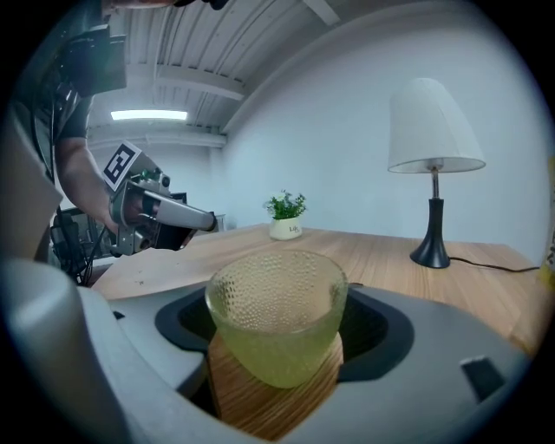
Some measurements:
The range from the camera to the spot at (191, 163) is 2.19 metres.
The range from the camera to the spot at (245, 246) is 0.35 metres.
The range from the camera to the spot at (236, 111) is 1.47 metres.
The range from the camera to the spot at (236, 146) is 1.74 metres.
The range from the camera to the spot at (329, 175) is 0.85 metres.
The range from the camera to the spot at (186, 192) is 2.21 metres.
